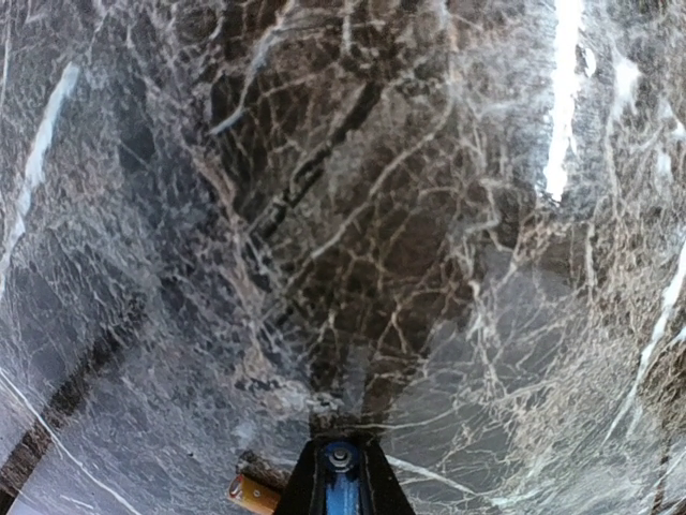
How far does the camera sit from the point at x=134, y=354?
9 cm.
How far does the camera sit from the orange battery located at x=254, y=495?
10 cm.
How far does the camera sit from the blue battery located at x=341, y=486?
9 cm.
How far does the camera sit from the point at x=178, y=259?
7 cm.
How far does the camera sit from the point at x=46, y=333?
9 cm.
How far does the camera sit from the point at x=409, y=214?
6 cm.
